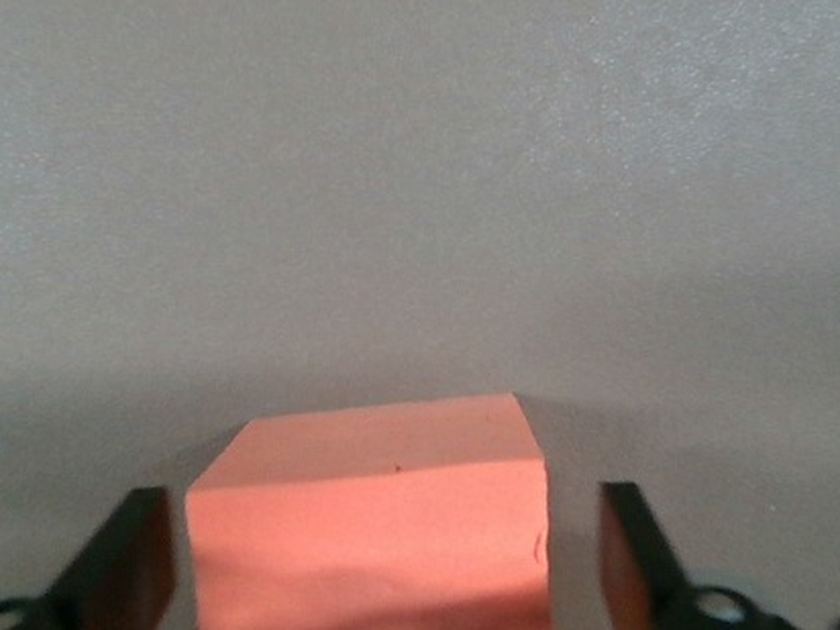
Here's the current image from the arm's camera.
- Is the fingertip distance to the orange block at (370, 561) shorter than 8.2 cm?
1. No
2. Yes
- 2
